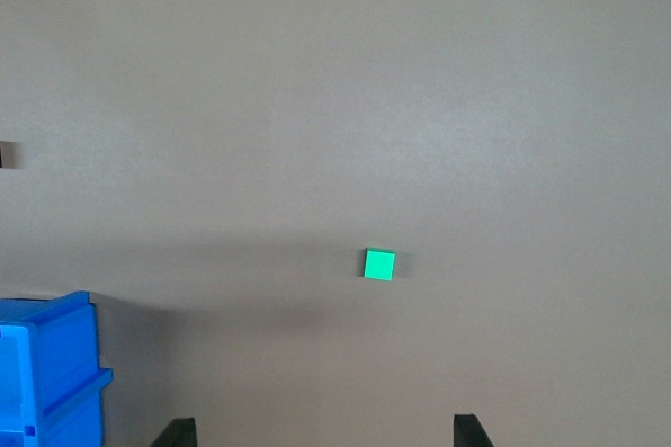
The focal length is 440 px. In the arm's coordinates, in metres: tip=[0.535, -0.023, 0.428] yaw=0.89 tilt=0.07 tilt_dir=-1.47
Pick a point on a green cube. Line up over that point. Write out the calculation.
Green cube: at (378, 260)
Where the gripper would land: (360, 255)
Gap right in the image ≈ 0.024 m
Gap up in the image ≈ -0.003 m
Image right, in the arm's axes = (cos(yaw), sin(yaw)) = (cos(0.89), sin(0.89)) = (0.629, 0.777)
Image up, in the arm's axes = (-sin(yaw), cos(yaw)) = (-0.777, 0.629)
Move = gap right * image right + gap up * image up = 0.024 * (0.629, 0.777) + (-0.003) * (-0.777, 0.629) = (0.017, 0.017) m
Goal = tip + move = (0.535, -0.023) + (0.017, 0.017) = (0.552, -0.006) m
Length of the move = sqrt(0.017^2 + 0.017^2) = 0.024 m
Lined up before the move (within 0.02 m)? 0.024 >= 0.02, so no
